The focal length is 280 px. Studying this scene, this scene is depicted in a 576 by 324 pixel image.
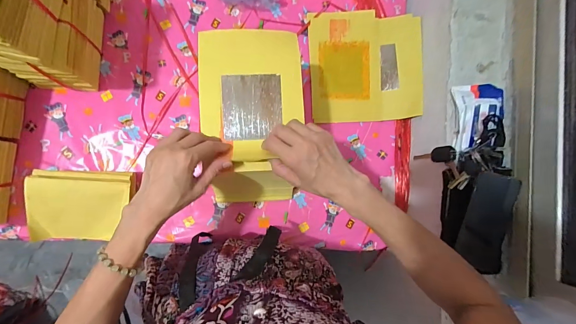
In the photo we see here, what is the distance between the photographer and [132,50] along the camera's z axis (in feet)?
1.943

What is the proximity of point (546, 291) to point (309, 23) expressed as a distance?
25.92 inches

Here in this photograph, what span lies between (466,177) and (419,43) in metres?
0.328

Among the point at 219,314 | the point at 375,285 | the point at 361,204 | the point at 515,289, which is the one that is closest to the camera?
the point at 219,314

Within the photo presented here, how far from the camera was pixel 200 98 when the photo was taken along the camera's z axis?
42.9 centimetres

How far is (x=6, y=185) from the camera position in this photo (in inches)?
20.14

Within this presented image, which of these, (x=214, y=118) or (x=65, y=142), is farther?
(x=65, y=142)

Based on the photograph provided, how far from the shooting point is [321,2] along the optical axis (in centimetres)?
67.6

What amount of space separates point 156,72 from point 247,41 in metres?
0.265

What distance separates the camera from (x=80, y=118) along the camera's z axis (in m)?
0.559

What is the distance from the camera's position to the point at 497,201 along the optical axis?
56.5 cm

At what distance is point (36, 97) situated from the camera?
54.5 centimetres

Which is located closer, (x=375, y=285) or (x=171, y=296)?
(x=171, y=296)

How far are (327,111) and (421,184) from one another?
0.852ft

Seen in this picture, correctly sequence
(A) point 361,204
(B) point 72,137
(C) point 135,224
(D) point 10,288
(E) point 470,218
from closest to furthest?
1. (C) point 135,224
2. (A) point 361,204
3. (B) point 72,137
4. (E) point 470,218
5. (D) point 10,288

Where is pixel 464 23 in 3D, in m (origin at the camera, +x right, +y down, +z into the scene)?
(0.340, -0.267, 0.580)

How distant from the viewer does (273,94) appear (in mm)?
448

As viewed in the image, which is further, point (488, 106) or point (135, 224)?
point (488, 106)

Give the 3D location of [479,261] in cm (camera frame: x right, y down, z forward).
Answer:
(38.4, 20.2, 59.1)

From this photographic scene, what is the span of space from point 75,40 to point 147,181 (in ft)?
1.078

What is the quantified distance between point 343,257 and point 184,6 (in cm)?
79.8

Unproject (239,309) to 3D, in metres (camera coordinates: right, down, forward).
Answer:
(-0.052, 0.154, 0.290)

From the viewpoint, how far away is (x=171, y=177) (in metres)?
0.335
